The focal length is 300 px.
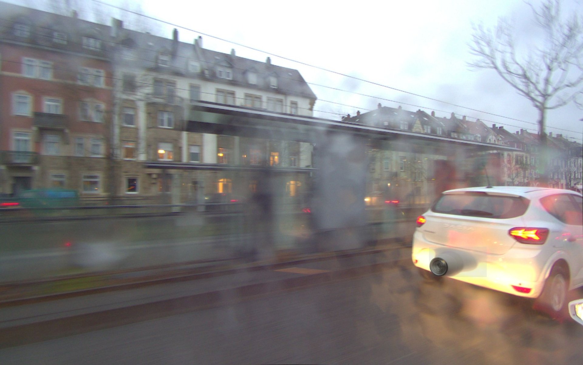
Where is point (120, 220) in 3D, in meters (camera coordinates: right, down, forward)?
(-6.99, 1.37, 12.02)

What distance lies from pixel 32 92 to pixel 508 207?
125ft

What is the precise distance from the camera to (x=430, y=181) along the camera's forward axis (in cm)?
812

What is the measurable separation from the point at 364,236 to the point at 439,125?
61.6 meters

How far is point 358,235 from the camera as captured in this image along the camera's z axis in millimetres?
6005

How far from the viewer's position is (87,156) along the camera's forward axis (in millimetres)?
30614

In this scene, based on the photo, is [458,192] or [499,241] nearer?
[499,241]

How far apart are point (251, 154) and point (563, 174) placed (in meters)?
43.9

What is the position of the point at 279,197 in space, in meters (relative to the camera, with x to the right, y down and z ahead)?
(-0.26, 0.23, 5.45)

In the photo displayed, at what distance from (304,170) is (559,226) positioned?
3.78 metres

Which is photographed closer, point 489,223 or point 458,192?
point 489,223

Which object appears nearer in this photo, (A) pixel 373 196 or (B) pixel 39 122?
(A) pixel 373 196

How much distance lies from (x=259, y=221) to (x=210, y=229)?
1.21 meters

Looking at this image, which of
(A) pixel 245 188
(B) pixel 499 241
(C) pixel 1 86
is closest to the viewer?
(B) pixel 499 241

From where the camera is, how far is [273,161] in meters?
5.54

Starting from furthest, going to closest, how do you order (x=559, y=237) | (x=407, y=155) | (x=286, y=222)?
1. (x=407, y=155)
2. (x=286, y=222)
3. (x=559, y=237)

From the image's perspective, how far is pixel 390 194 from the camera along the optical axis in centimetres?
805

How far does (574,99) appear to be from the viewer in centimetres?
1201

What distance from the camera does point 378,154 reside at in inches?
242

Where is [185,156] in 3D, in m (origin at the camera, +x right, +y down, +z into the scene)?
(-12.81, -3.20, 35.32)

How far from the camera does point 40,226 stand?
35.0 ft

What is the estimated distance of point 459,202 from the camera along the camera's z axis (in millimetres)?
3485

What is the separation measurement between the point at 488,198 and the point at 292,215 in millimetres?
3155
